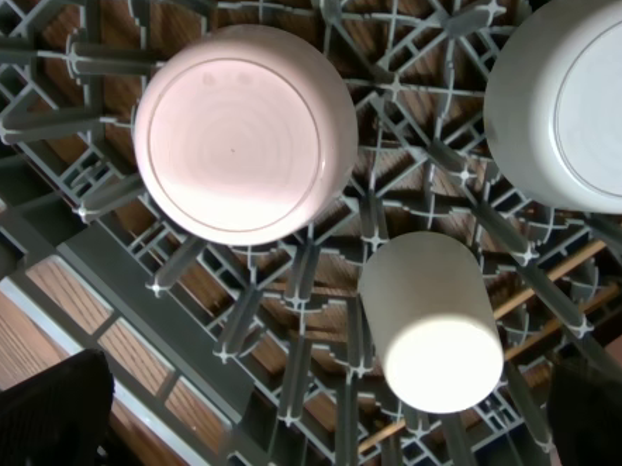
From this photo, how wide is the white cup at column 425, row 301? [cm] 6.0 centimeters
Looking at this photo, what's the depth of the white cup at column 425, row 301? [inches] 8.5 inches
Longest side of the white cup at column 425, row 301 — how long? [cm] 9.9 centimeters
